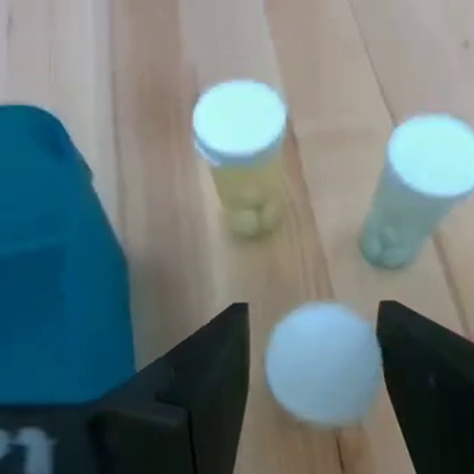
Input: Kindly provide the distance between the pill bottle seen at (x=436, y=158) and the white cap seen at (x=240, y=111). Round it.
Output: 6 centimetres
